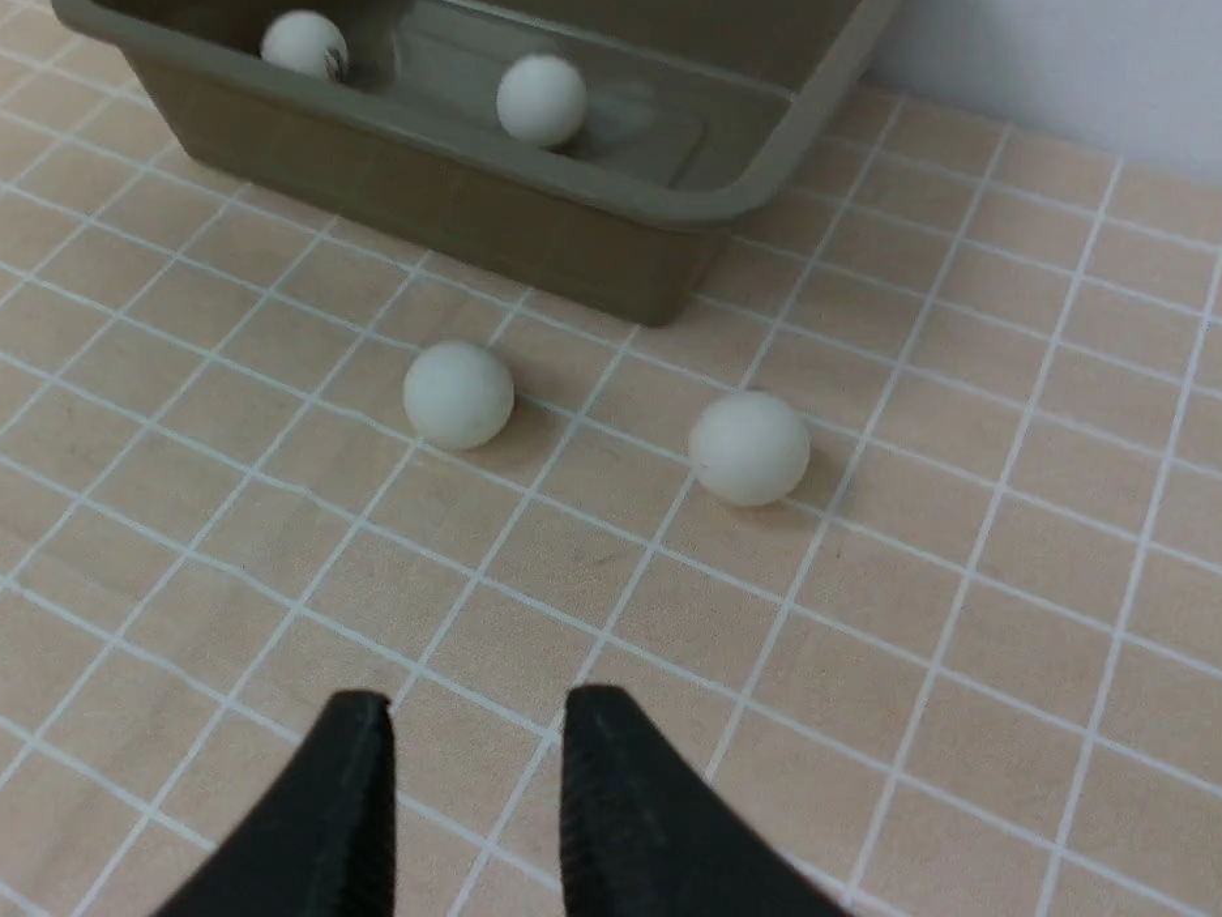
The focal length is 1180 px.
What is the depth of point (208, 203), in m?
0.534
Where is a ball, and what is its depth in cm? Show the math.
Pixel: (461, 392)
Opposite edges: (404, 395), (513, 395)
Apparent span = 513 - 404 = 109 px
Actual span ≈ 3.9 cm
Distance from the camera = focal length × actual span / apparent span = 1180 × 3.9 / 109 = 42.2 cm
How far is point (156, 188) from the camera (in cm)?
54.1
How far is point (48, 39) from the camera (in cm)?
61.7
